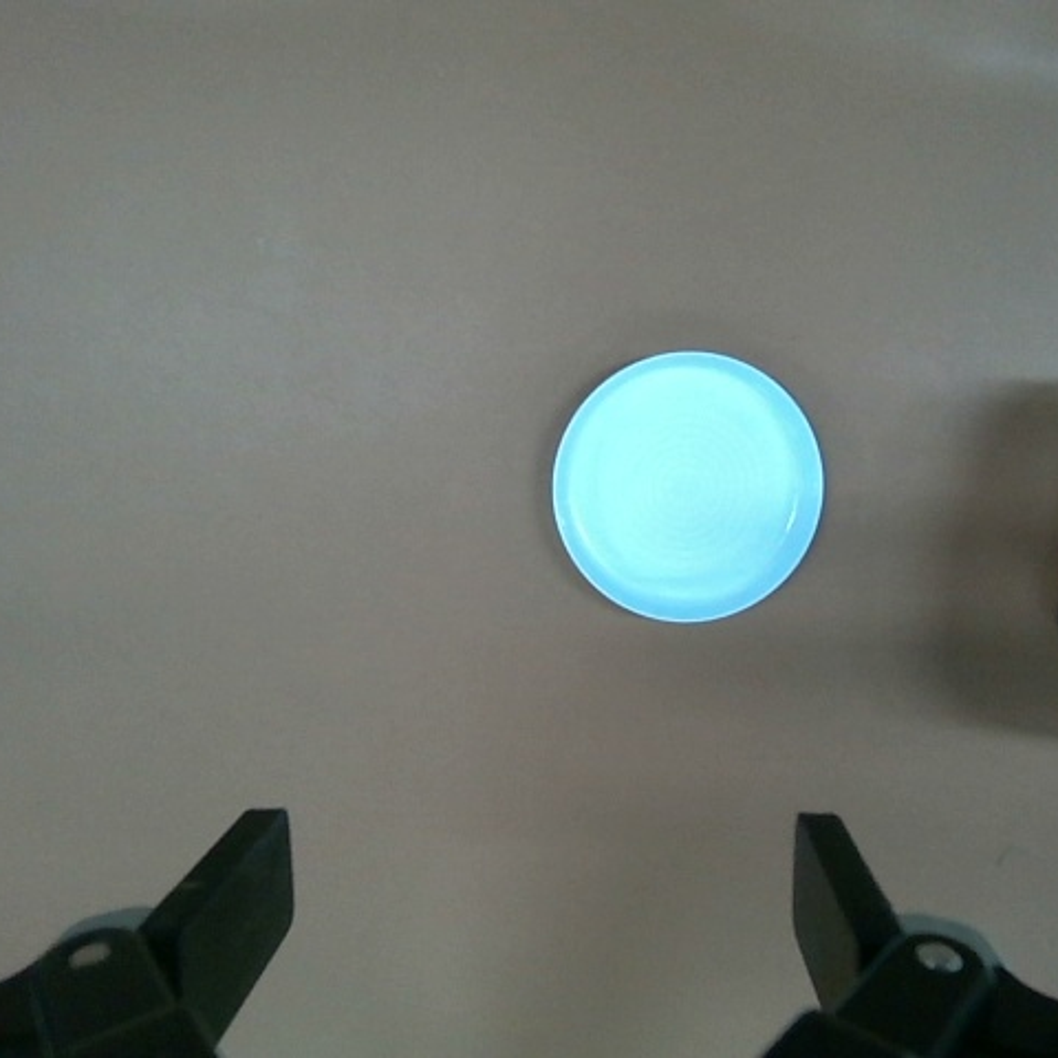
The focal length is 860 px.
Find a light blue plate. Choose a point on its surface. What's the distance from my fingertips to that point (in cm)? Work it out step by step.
Where the fingertips would meet: at (541, 861), depth ≈ 16.4 cm
Light blue plate: at (688, 463), depth ≈ 59.8 cm
Forward = object depth - fingertip depth = 59.8 - 16.4 = 43.4 cm
Right of the fingertips ≈ 7.5 cm
Down from the fingertips ≈ -11.4 cm
Straight-line distance = √(forward² + right² + down²) = √(43.4² + 7.5² + (-11.4)²) = 45.5 cm
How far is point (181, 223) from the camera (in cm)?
57.2
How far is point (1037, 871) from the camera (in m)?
0.650
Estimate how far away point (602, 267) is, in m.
0.584
